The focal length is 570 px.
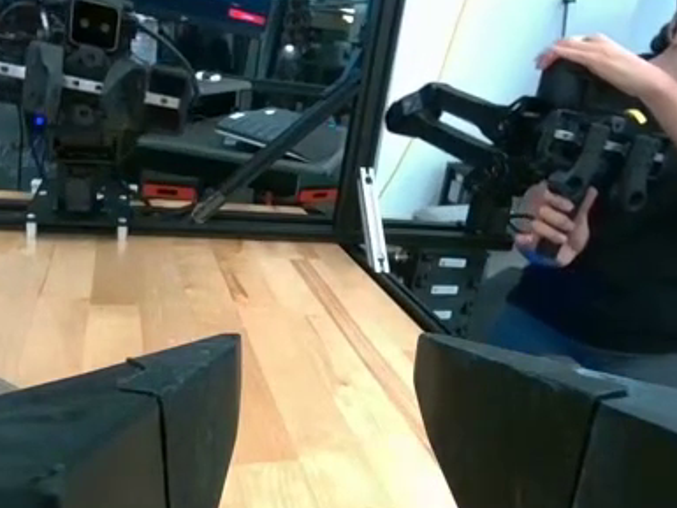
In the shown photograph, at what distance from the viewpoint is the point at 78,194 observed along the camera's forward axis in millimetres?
692

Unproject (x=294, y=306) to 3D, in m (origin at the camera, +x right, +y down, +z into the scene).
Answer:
(-0.053, 0.061, 0.658)

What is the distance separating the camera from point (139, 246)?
742mm

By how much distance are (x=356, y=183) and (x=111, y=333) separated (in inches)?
16.81

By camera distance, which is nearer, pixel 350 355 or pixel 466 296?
pixel 350 355

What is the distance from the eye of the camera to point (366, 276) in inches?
31.77

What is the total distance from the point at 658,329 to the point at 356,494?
0.65 m

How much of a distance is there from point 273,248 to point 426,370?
29.32 inches

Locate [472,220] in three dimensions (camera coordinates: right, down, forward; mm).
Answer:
(227, -58, 1011)

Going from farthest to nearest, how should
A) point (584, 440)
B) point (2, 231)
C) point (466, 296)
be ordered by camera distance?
point (466, 296) → point (2, 231) → point (584, 440)

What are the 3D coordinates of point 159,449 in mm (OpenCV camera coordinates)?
(-19, 21, 59)

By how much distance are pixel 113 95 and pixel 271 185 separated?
43.6 centimetres

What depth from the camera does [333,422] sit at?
1.536 feet

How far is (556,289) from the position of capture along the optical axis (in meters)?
0.92

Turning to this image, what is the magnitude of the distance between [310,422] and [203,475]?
40.1 cm

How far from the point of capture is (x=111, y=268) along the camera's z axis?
2.158 feet

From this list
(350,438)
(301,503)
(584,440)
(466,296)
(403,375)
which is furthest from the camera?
(466,296)

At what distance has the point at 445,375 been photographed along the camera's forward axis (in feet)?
0.31

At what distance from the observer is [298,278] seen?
75.0 centimetres

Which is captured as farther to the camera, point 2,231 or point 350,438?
point 2,231

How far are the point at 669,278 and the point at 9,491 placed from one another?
0.94 m

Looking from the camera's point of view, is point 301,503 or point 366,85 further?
point 366,85

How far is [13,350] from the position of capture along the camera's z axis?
447 mm
